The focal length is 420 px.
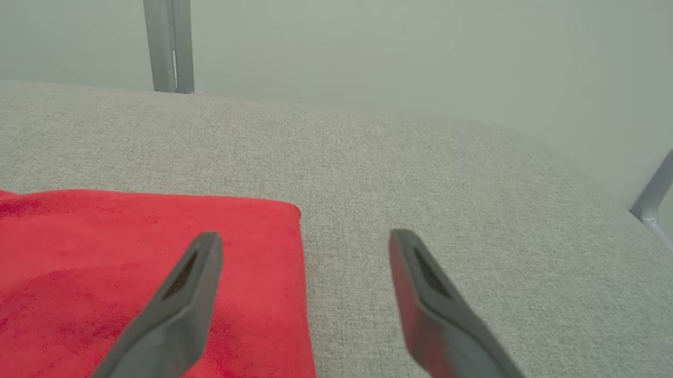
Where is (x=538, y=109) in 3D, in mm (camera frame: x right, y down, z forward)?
(351, -139, 784)

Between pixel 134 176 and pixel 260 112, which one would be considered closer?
pixel 134 176

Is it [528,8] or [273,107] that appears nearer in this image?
[273,107]

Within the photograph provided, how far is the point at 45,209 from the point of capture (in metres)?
0.213

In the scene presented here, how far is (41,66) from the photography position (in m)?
0.666

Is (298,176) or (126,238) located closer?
(126,238)

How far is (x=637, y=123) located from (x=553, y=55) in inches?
9.12

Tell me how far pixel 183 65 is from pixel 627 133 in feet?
2.662

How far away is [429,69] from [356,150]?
0.427m

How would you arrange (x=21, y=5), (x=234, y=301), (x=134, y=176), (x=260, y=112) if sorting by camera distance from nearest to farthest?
1. (x=234, y=301)
2. (x=134, y=176)
3. (x=260, y=112)
4. (x=21, y=5)

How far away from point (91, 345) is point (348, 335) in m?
0.118

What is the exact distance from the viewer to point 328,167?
0.332 meters

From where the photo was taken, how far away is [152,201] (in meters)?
0.238

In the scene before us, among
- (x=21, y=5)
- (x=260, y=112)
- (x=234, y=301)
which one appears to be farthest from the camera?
(x=21, y=5)

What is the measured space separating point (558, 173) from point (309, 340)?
293mm

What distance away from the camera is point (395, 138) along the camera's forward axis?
0.391m

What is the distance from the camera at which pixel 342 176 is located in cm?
32.5

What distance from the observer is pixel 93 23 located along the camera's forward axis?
2.101 ft

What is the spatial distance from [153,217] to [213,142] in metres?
0.120

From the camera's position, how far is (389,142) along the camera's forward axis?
38.4 cm

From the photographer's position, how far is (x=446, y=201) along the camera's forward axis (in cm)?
32.1

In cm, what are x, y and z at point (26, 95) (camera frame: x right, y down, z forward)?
(-28.5, -8.7, 35.5)

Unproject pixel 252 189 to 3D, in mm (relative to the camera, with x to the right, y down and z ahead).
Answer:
(-59, 1, 289)
